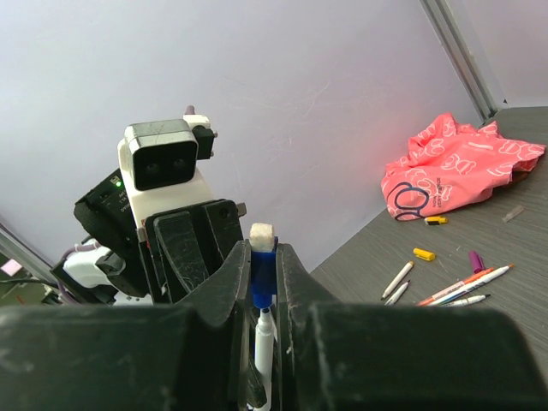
What depth does the camera see the spot at pixel (501, 146) at? 606 mm
Which is nearest the camera out of the spot at pixel (413, 131) and the spot at pixel (105, 267)? the spot at pixel (105, 267)
Looking at this photo, what's the depth of the spot at pixel (385, 109)? 787 mm
Distance of the spot at pixel (82, 170) relative to the spot at pixel (105, 267)? 397 mm
Between the spot at pixel (413, 131) and the spot at pixel (268, 152), how far is it? 363 mm
